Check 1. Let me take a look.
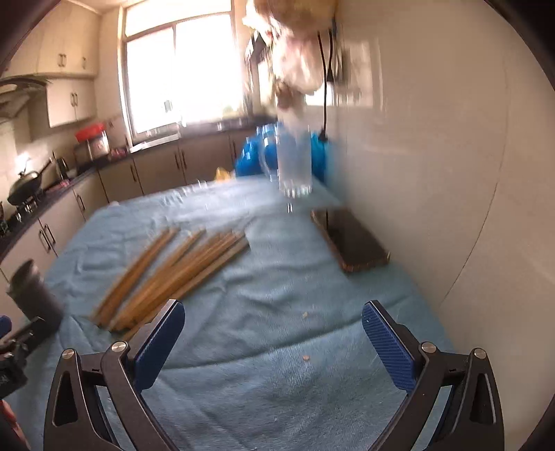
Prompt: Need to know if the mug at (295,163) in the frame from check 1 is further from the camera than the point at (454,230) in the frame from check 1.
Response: yes

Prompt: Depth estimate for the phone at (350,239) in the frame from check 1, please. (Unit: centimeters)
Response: 32.2 centimetres

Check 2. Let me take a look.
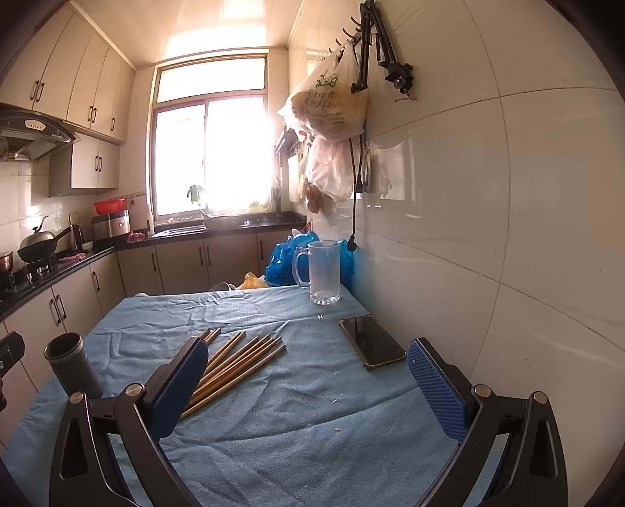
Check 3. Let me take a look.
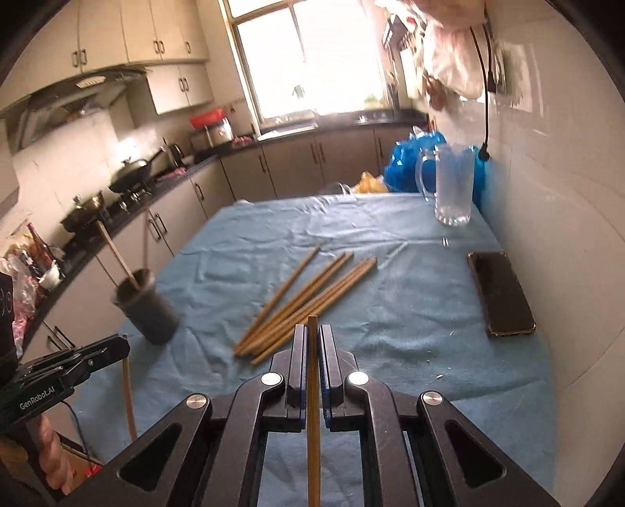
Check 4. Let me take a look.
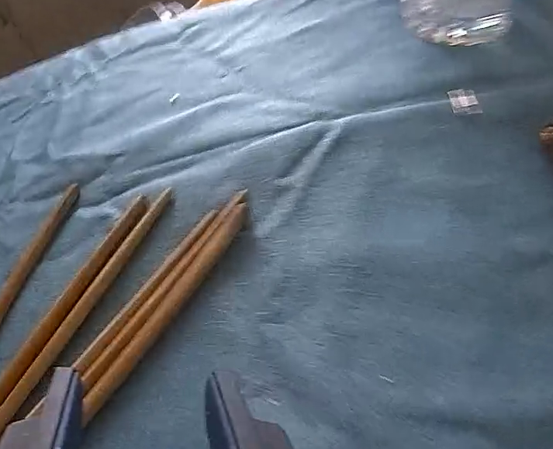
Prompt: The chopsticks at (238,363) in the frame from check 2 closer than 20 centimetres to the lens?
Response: no

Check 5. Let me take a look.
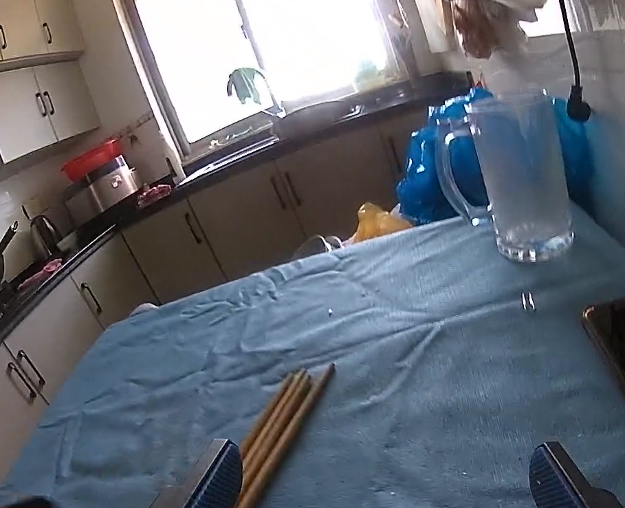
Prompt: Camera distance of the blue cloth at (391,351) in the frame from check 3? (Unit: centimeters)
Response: 25.3 centimetres

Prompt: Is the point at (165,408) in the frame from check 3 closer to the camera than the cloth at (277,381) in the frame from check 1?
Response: no

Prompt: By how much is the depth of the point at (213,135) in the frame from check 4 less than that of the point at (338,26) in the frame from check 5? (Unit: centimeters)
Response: 154.2 centimetres

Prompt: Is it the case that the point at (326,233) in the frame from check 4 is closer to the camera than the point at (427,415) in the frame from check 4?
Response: no

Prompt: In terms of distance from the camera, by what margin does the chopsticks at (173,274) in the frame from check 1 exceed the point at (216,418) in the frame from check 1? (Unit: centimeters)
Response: 15.1 centimetres

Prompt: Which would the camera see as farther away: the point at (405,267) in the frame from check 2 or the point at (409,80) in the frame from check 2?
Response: the point at (405,267) in the frame from check 2

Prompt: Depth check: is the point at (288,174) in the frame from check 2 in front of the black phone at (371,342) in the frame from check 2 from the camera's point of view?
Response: no

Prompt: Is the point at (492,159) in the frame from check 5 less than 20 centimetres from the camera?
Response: no

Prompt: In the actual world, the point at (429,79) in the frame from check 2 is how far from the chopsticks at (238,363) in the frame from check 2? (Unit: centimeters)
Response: 66.5 centimetres

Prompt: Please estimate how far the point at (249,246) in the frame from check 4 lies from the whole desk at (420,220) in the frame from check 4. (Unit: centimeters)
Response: 7.2 centimetres

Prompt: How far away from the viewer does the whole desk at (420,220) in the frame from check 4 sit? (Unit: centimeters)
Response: 18.7 centimetres

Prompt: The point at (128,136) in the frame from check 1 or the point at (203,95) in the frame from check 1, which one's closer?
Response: the point at (128,136) in the frame from check 1

